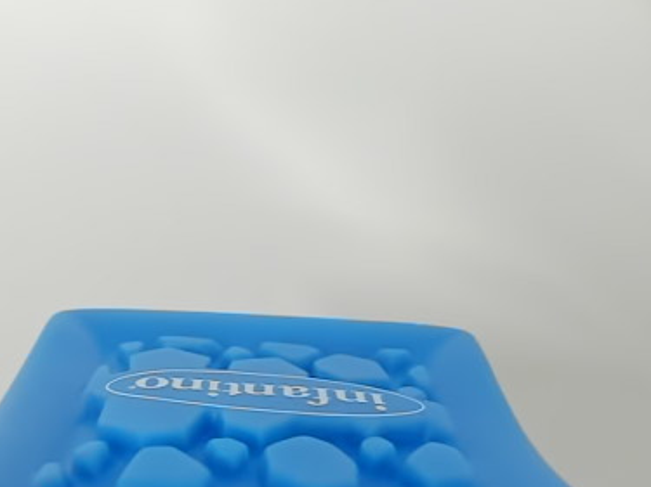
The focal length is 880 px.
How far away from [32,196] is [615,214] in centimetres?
12.4

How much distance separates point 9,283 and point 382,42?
9.4cm

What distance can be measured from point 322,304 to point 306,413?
107mm

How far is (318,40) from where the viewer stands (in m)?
0.18

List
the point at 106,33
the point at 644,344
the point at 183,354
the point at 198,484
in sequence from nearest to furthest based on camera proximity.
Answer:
the point at 198,484 → the point at 183,354 → the point at 106,33 → the point at 644,344

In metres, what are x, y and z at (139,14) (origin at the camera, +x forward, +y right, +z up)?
(0.177, -0.037, 0.046)

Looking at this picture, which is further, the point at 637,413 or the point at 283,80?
the point at 637,413

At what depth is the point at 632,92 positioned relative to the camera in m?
0.19

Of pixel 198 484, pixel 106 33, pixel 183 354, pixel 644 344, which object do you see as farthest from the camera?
pixel 644 344

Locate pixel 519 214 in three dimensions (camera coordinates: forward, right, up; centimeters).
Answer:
(19.3, 4.1, 0.6)

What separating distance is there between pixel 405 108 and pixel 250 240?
4.2 centimetres

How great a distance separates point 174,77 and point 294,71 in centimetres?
2.4

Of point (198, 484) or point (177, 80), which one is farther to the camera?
point (177, 80)

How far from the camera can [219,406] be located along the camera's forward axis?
86 mm

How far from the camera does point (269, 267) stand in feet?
0.63

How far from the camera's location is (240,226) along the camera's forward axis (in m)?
0.19

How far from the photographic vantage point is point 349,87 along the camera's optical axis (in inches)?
7.25

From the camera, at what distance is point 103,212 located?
7.29 inches

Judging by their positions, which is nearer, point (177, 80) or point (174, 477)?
point (174, 477)

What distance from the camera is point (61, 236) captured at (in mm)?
185

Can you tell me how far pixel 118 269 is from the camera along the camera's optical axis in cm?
18.8

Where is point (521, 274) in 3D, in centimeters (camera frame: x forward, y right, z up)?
(19.6, 4.3, -0.7)

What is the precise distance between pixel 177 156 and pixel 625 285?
0.333 ft
